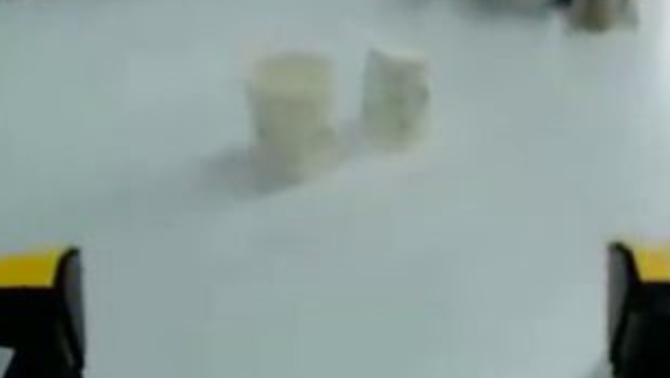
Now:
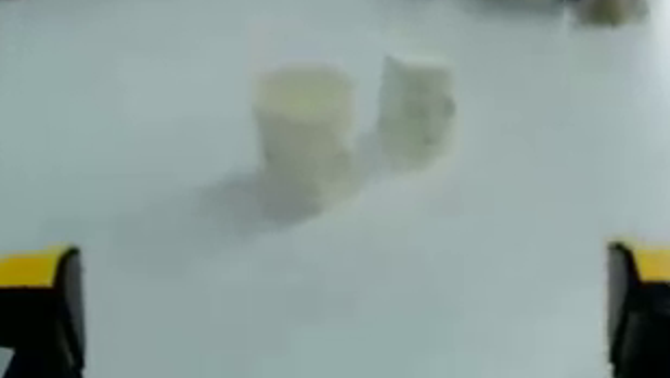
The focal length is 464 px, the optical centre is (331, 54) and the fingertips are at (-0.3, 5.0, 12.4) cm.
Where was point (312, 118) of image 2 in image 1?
[299, 98]
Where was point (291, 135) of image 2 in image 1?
[281, 115]
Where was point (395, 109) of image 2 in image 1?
[377, 97]
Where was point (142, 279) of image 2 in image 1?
[139, 259]
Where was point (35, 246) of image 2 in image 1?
[37, 241]
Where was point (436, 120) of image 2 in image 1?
[412, 106]
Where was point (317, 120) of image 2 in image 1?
[303, 100]
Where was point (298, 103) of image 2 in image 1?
[287, 85]
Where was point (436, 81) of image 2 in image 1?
[414, 72]
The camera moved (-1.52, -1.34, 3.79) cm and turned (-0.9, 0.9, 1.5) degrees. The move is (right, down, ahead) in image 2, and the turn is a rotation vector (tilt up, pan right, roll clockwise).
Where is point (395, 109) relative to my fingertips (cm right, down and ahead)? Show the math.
Match in image 1: (377, 97)
Lens distortion: small
Without the rotation = (377, 97) rotated by (0.9, -0.9, -1.5) degrees = (371, 88)
Disparity in x = 371 − 395 = -24 px
Pixels from centre = 371 − 331 = 40 px
Depth = (focal length × move right − pixels from centre × move ahead) / disparity = (464 × (-1.52) − 40 × 3.79) / (-24) = (-705.28 − 151.6) / (-24) = -856.88 / (-24) = 35.7 cm
Right of the camera = (x − centre x) × depth / focal length = (395 − 331) × 35.7 / 464 = 4.9 cm
Down from the camera = (y − centre y) × depth / focal length = (109 − 54) × 35.7 / 464 = 4.2 cm
From the fingertips = (right, down, depth) − fingertips = (4.9, 4.2, 35.7) − (-0.3, 5.0, 12.4) = (5.2, -0.8, 23.3) cm
Between the fingers? no
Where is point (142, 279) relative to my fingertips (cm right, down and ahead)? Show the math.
Match in image 1: (139, 259)
Lens distortion: too large to triangulate
Depth by eye ≈ 24.1 cm
Right of the camera ≈ -11.6 cm
Down from the camera ≈ 13.7 cm
From the fingertips = (right, down, depth) − fingertips = (-11.6, 13.7, 24.1) − (-0.3, 5.0, 12.4) = (-11.3, 8.7, 11.7) cm
Between the fingers? no
